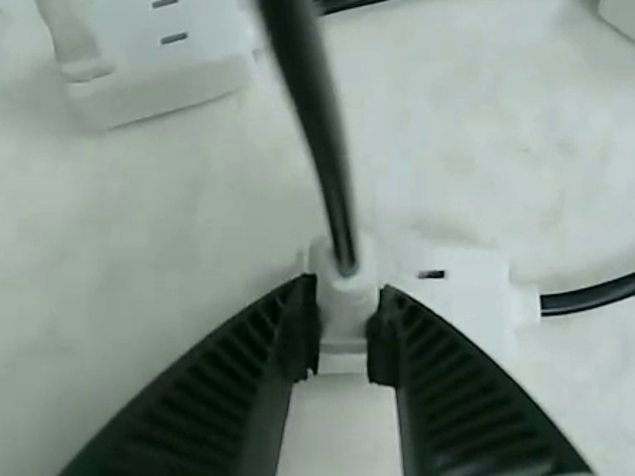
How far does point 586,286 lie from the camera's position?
15.5 cm

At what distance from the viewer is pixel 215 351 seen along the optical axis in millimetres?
112

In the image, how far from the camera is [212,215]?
0.17 meters

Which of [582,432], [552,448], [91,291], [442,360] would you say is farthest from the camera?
[91,291]

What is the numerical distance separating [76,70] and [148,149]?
2.9 centimetres

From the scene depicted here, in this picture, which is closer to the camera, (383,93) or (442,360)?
(442,360)

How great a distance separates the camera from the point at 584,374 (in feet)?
0.49

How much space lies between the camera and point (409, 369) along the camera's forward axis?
10.9 centimetres

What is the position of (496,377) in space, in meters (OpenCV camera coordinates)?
(0.029, 0.023, 0.103)

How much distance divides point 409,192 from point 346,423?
0.06 m

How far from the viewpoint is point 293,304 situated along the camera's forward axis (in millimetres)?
127

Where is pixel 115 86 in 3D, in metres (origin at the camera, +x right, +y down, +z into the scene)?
(-0.049, -0.037, 0.163)

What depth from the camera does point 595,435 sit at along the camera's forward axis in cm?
14.5

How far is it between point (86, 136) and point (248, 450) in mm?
118

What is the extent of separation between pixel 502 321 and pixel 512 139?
0.05m

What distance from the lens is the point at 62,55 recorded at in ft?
0.50

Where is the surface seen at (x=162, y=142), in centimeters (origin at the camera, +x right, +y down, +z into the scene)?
(-4.2, -2.6, 17.9)

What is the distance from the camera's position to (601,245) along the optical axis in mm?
157

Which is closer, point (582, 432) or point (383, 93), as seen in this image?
point (582, 432)

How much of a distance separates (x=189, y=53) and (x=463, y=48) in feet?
0.24

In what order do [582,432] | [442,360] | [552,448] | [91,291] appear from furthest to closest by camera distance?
[91,291] → [582,432] → [442,360] → [552,448]

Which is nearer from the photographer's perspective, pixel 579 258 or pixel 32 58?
pixel 579 258
